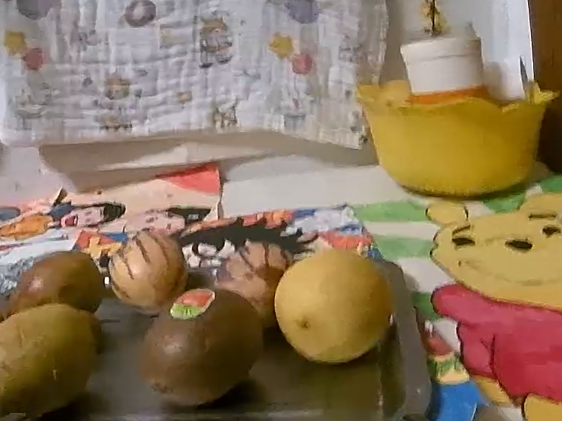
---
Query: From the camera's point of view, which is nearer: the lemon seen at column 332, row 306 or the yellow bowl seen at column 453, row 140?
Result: the lemon
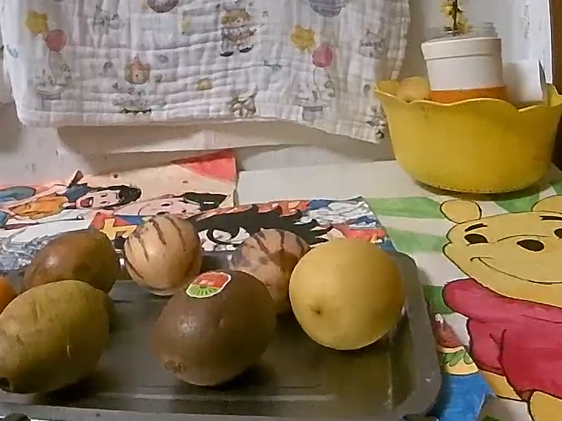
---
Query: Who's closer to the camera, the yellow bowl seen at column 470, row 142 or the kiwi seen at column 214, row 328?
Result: the kiwi
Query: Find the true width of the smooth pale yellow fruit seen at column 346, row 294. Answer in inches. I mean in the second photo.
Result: 2.2 inches
